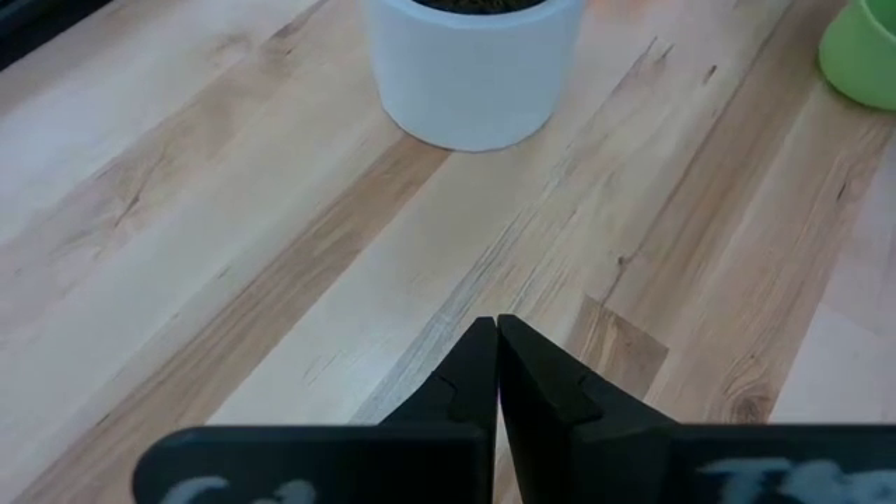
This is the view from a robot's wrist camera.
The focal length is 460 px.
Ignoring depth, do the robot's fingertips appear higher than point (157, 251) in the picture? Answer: No
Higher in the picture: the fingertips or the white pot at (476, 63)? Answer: The white pot at (476, 63)
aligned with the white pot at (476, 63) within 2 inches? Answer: No
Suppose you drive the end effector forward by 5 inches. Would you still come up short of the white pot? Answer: No
